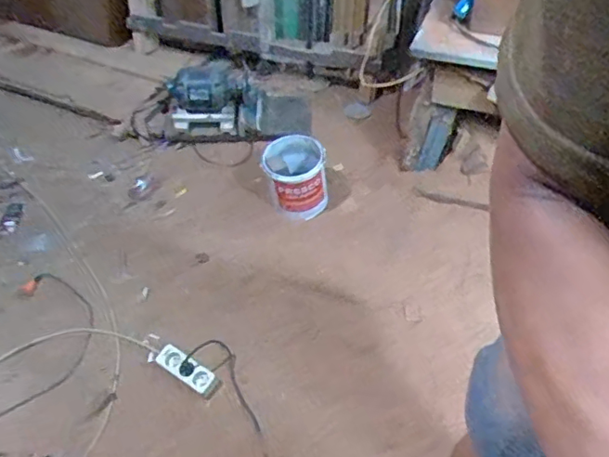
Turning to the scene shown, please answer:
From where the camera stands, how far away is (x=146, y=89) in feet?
7.210

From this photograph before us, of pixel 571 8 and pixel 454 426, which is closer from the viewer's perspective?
pixel 571 8

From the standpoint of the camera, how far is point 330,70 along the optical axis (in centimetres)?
225.4

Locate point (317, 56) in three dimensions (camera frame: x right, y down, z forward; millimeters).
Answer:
(50, -693, 2231)

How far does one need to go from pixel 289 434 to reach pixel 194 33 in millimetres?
1712

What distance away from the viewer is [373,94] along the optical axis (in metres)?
2.045

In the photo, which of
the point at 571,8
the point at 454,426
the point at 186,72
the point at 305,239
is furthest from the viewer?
the point at 186,72

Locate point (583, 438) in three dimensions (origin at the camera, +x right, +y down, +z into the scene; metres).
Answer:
(0.121, 0.091, 0.240)

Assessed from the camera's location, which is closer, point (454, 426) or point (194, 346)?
point (454, 426)

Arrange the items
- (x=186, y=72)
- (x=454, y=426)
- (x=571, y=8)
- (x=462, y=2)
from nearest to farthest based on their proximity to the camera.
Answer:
(x=571, y=8) → (x=454, y=426) → (x=462, y=2) → (x=186, y=72)

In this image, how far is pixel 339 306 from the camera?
1.500m

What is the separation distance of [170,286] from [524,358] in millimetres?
1446

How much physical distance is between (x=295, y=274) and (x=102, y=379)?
1.893ft

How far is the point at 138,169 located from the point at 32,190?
414 mm

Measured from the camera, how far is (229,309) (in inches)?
60.59

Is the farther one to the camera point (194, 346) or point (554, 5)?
point (194, 346)

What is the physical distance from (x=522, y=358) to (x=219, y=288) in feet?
4.496

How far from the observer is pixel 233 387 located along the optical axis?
4.482 feet

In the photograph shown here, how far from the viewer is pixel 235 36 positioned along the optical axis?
222.8cm

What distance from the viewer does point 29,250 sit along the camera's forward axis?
5.994 ft

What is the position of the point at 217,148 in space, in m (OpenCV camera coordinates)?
(-0.311, -0.287, 1.984)

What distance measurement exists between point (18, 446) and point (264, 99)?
4.540 ft

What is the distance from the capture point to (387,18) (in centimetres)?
192.7
